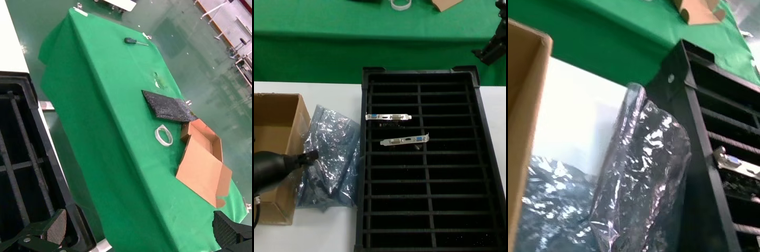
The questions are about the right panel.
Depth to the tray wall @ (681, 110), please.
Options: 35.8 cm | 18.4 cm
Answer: 35.8 cm
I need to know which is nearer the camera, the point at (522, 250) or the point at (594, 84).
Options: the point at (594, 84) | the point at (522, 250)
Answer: the point at (522, 250)
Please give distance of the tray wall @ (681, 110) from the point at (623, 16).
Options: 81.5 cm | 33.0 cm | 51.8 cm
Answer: 51.8 cm
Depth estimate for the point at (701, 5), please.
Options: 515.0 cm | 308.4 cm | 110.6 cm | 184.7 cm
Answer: 110.6 cm
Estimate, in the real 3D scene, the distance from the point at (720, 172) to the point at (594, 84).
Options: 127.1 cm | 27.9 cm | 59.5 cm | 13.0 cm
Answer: 27.9 cm
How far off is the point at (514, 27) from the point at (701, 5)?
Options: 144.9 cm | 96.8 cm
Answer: 96.8 cm
